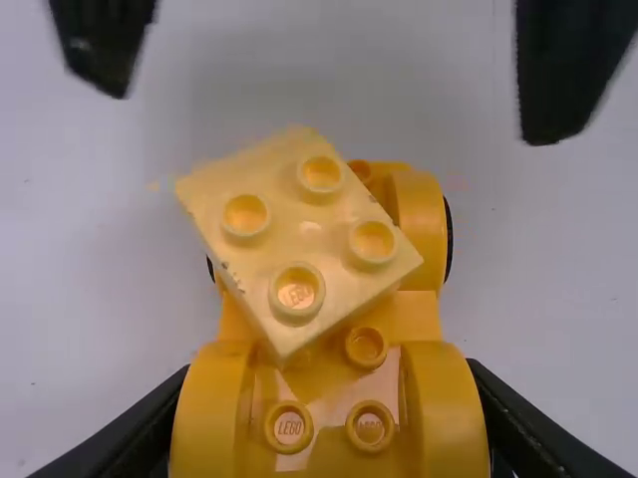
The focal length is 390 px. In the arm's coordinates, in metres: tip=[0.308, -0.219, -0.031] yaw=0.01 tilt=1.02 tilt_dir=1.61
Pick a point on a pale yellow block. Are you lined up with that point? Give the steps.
Pale yellow block: at (298, 249)
Where the gripper would land if it went straight down: (329, 383)
Offset right in the picture ≈ -0.004 m
Offset up in the picture ≈ 0.016 m
Picture right, in the arm's axes = (cos(yaw), sin(yaw)) = (cos(0.01), sin(0.01)) = (1.000, 0.010)
Picture up, in the arm's axes = (-sin(yaw), cos(yaw)) = (-0.010, 1.000)
Move = offset right · picture right + offset up · picture up = -0.004 · (1.000, 0.010) + 0.016 · (-0.010, 1.000) = (-0.004, 0.016) m
New position = tip + move = (0.308, -0.219) + (-0.004, 0.016) = (0.304, -0.203) m
Distance to move = √((-0.004)² + 0.016²) = 0.016 m
Lined up (within 0.02 m)? 0.016 < 0.02, so yes
